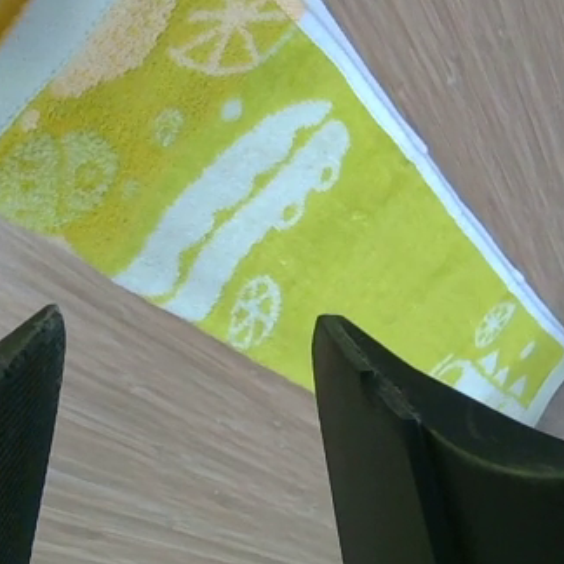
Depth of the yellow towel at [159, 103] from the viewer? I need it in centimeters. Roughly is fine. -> 22cm
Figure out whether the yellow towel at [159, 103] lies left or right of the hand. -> left
